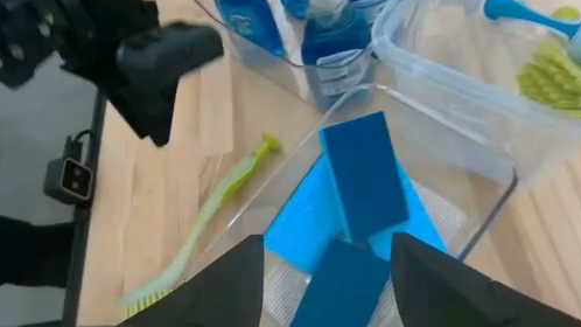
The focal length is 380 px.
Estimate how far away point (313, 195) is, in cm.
35.1
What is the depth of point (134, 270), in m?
0.433
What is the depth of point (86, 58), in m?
0.253
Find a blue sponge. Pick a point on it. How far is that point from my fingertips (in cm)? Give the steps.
Where the fingertips would meet: pixel (330, 249), depth ≈ 10.9 cm
Blue sponge: pixel (350, 276), depth ≈ 34.5 cm
Forward = object depth − fingertip depth = 34.5 − 10.9 = 23.6 cm
Right of the fingertips ≈ 4.1 cm
Down from the fingertips ≈ 6.5 cm
Distance = √(forward² + right² + down²) = √(23.6² + 4.1² + 6.5²) = 24.8 cm
